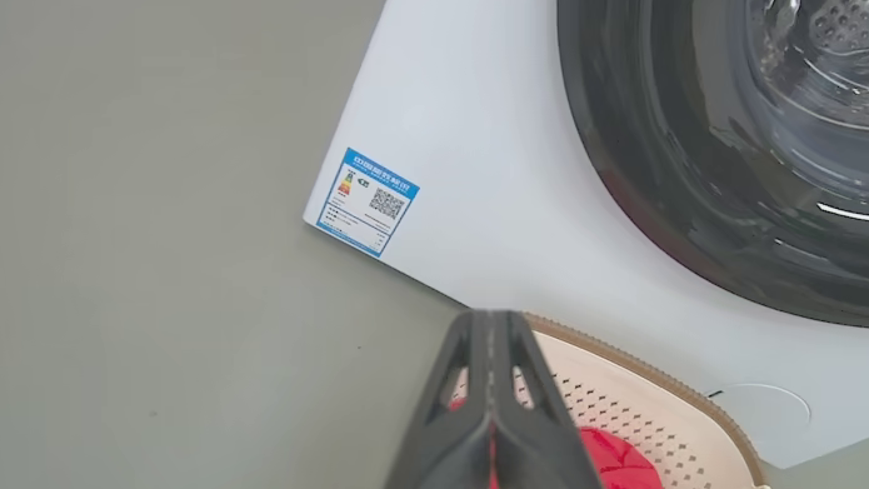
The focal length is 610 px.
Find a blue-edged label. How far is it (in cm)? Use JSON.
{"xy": [370, 195], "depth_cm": 53.5}
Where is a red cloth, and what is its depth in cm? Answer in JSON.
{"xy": [632, 479], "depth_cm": 46.9}
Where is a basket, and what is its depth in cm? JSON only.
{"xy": [627, 398], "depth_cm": 50.8}
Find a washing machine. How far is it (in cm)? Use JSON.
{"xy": [827, 101], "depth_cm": 41.0}
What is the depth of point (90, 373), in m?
0.425
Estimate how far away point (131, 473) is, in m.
0.401
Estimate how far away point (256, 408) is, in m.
0.466
